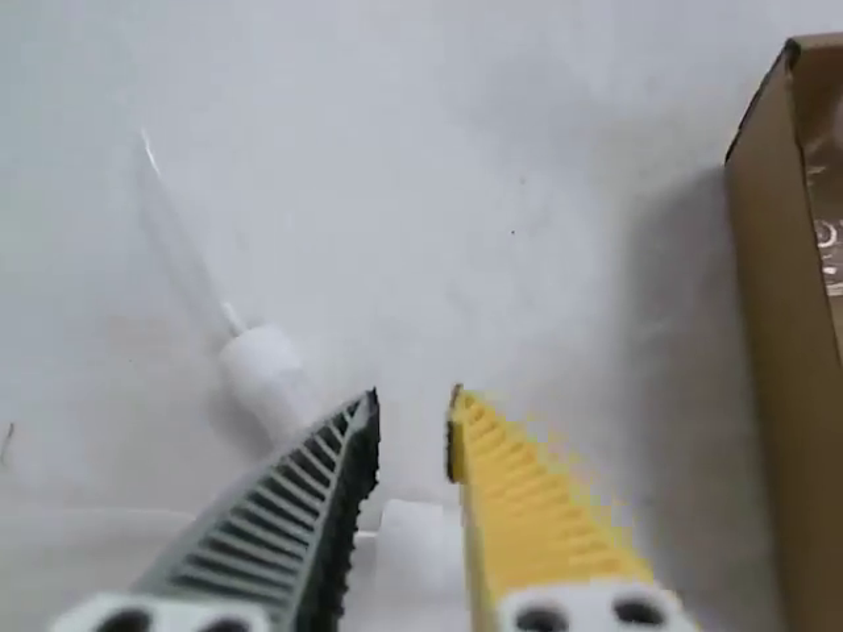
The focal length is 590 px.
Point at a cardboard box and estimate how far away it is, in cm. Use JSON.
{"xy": [785, 152], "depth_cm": 15.1}
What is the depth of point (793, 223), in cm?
14.7
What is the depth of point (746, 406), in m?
0.169
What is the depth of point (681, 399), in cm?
17.2
